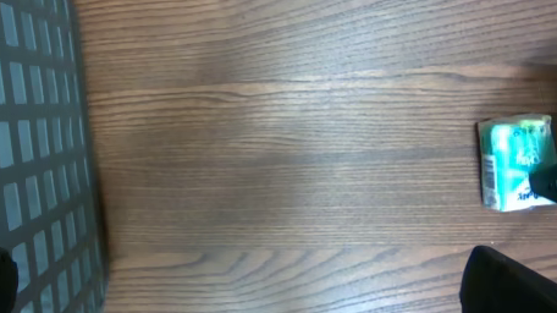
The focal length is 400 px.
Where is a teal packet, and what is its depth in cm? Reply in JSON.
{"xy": [514, 137], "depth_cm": 31.9}
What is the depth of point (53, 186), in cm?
27.1
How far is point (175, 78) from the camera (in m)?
0.375
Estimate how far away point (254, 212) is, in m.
0.376
